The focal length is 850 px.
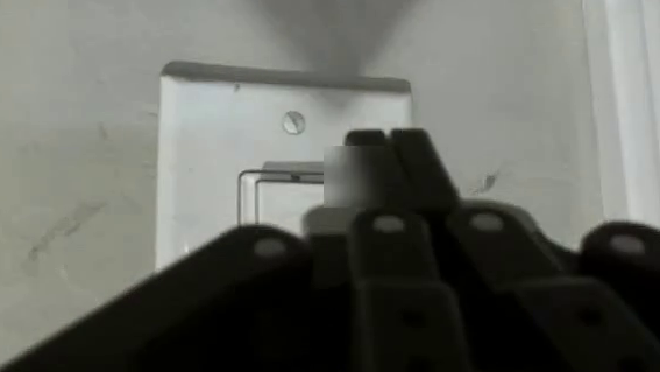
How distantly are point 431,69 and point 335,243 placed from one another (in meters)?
0.156

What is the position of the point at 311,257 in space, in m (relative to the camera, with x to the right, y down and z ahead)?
(-0.003, 0.010, 0.128)

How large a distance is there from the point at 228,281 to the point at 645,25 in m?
0.239

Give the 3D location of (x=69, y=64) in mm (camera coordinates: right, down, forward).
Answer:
(-75, -35, 239)

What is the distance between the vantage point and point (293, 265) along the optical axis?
0.119m

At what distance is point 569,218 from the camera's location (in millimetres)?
286

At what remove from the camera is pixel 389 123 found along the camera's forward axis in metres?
0.268

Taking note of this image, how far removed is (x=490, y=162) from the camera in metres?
0.280

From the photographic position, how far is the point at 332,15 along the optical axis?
0.271 metres

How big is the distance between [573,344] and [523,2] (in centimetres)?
21.7

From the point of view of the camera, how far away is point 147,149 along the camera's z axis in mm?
243

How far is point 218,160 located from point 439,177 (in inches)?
4.28

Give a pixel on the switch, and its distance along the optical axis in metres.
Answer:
[212,128], 0.248 metres

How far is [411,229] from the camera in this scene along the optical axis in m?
0.131

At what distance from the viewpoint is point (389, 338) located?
3.83 inches

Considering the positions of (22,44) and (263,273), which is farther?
(22,44)

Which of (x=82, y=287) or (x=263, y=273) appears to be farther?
(x=82, y=287)

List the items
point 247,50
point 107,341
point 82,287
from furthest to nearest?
point 247,50 → point 82,287 → point 107,341
